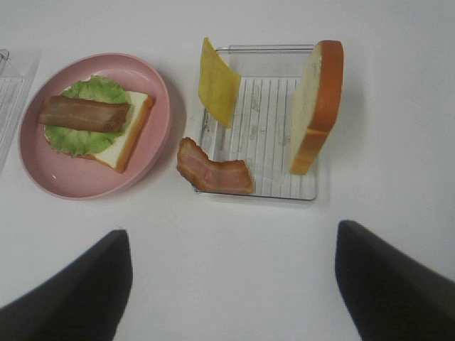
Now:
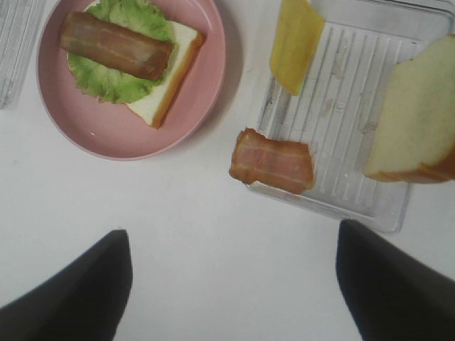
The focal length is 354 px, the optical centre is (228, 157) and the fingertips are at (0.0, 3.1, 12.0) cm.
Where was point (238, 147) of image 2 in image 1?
[181, 151]
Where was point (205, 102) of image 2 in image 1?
[158, 141]
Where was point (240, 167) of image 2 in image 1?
[186, 168]
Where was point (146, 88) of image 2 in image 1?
[110, 139]
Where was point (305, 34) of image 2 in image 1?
[226, 83]
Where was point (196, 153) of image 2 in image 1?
[155, 186]
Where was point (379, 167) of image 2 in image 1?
[293, 156]
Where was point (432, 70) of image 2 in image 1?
[305, 76]
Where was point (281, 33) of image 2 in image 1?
[205, 78]
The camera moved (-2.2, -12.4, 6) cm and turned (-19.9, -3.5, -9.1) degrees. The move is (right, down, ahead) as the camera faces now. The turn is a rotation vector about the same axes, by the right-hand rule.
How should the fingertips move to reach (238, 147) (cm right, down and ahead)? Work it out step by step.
Same point in image 1: (181, 151)
Lens distortion: small
With the camera's turn undone = (181, 151) rotated by (19.9, 3.5, 9.1) degrees = (212, 17)
Shift in y = 17 - 147 = -130 px
Pixels from centre = 17 - 157 = -140 px
Depth = (focal length * move down - pixels from centre * move ahead) / shift = (354 * (-12.4) - (-140) * 6) / (-130) = (-4389.6 - (-840)) / (-130) = -3549.6 / (-130) = 27.3 cm
Right of the camera = (x - centre x) * depth / focal length = (238 - 228) * 27.3 / 354 = 0.8 cm
Down from the camera = (y - centre y) * depth / focal length = (147 - 157) * 27.3 / 354 = -0.8 cm
Offset = (right, down, depth) - fingertips = (0.8, -0.8, 27.3) - (0.0, 3.1, 12.0) = (0.8, -3.9, 15.3) cm
Between the fingers? no
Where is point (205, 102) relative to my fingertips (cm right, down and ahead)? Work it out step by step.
Same point in image 1: (158, 141)
Lens distortion: small
With the camera's turn undone = (158, 141) rotated by (19.9, 3.5, 9.1) degrees = (189, 1)
Shift in y = 1 - 102 = -101 px
Pixels from centre = 1 - 157 = -156 px
Depth = (focal length * move down - pixels from centre * move ahead) / shift = (354 * (-12.4) - (-156) * 6) / (-101) = (-4389.6 - (-936)) / (-101) = -3453.6 / (-101) = 34.2 cm
Right of the camera = (x - centre x) * depth / focal length = (205 - 228) * 34.2 / 354 = -2.2 cm
Down from the camera = (y - centre y) * depth / focal length = (102 - 157) * 34.2 / 354 = -5.3 cm
Offset = (right, down, depth) - fingertips = (-2.2, -5.3, 34.2) - (0.0, 3.1, 12.0) = (-2.2, -8.4, 22.2) cm
Between the fingers? no
